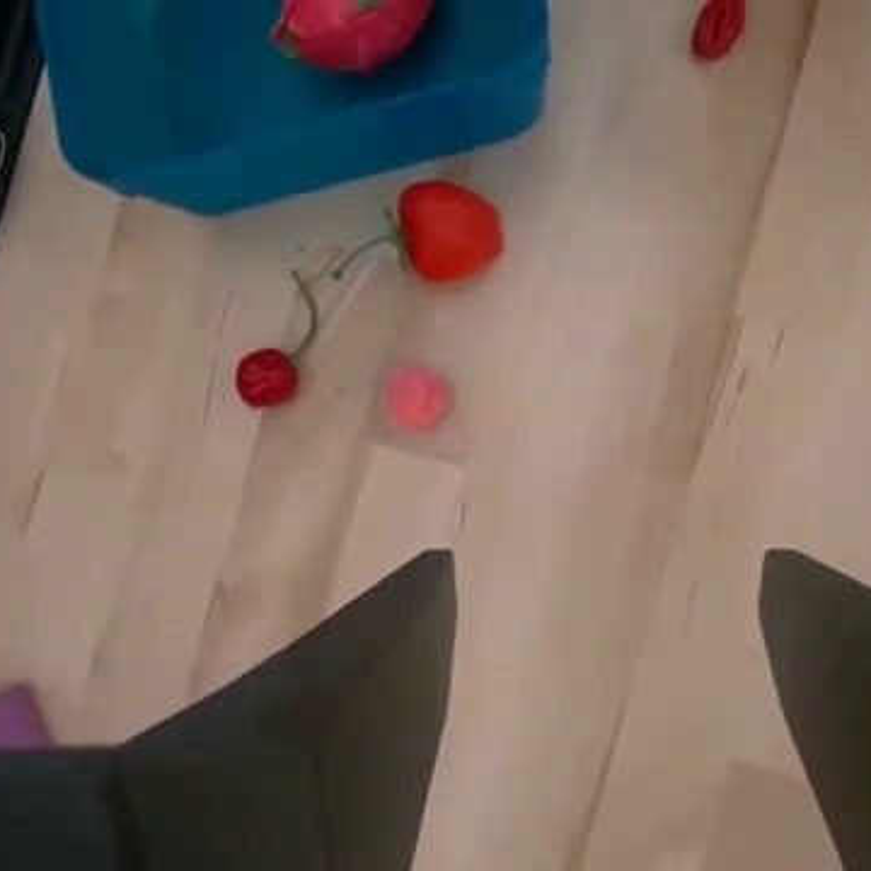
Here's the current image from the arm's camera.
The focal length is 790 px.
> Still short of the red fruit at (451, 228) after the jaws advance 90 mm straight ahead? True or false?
true
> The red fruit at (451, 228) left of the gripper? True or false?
true
